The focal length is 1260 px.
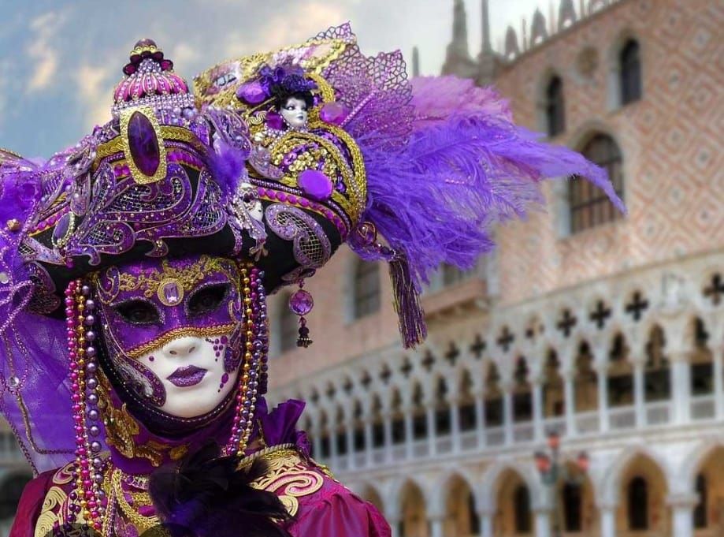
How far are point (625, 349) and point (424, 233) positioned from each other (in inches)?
468

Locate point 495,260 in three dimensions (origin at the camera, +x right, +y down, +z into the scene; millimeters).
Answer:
(1508, -89, 14211)

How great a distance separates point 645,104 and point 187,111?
11562 mm

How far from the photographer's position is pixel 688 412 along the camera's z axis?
11711 millimetres

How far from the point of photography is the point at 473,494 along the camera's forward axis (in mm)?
15523

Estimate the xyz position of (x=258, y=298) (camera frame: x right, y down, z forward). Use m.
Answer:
(-0.11, 0.03, 1.34)

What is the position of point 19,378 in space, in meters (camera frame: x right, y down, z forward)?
(-0.39, 0.12, 1.41)

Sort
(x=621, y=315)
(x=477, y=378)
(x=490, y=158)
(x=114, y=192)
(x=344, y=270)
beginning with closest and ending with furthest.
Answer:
1. (x=114, y=192)
2. (x=490, y=158)
3. (x=621, y=315)
4. (x=477, y=378)
5. (x=344, y=270)

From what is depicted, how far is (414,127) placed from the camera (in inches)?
59.2

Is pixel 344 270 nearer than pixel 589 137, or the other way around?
pixel 589 137

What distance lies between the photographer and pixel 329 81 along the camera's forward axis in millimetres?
1473

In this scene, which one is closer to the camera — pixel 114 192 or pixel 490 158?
pixel 114 192

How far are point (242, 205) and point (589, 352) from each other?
12552 mm

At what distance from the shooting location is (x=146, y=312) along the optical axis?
131 centimetres

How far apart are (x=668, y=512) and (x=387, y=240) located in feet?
41.0

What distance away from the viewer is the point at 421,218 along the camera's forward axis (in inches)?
56.5

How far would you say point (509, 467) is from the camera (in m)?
13.9

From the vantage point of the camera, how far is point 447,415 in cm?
1590

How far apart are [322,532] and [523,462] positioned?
12.6 m

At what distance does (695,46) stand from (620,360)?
326 cm

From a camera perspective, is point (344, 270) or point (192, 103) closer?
point (192, 103)

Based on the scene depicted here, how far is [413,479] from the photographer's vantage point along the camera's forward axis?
50.8 ft

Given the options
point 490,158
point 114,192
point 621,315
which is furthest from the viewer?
point 621,315
